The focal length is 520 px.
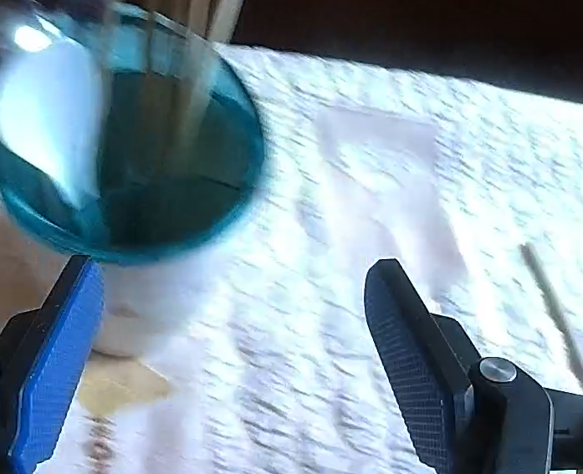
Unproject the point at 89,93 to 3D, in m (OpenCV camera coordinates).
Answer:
(-0.088, -0.061, 0.206)

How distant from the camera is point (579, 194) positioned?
0.431 meters

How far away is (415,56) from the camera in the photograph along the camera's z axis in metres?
1.053

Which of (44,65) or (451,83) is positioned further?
(451,83)

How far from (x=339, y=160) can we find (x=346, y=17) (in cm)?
69.1

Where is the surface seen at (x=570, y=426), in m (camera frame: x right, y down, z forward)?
(0.047, 0.034, 0.074)

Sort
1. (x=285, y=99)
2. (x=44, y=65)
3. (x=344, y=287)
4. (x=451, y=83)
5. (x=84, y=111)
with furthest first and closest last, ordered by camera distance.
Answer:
(x=451, y=83) > (x=285, y=99) > (x=344, y=287) > (x=84, y=111) > (x=44, y=65)

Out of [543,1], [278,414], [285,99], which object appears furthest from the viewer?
[543,1]

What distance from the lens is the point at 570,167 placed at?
432 millimetres

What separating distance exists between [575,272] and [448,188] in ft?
0.446

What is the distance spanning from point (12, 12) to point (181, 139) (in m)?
0.100

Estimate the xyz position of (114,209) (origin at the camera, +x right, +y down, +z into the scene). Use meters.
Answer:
(-0.080, -0.011, 0.223)

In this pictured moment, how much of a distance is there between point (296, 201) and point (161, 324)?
155mm

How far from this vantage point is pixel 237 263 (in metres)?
0.317

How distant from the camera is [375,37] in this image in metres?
0.997

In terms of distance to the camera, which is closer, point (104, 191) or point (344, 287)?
point (104, 191)

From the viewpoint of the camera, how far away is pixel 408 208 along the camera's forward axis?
1.234 feet

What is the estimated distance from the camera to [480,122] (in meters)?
0.407

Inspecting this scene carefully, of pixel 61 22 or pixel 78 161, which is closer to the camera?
pixel 61 22

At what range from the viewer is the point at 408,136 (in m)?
0.388

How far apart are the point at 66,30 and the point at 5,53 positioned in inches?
1.21

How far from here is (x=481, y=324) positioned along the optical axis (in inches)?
13.12

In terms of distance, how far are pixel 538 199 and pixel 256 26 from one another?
27.55 inches
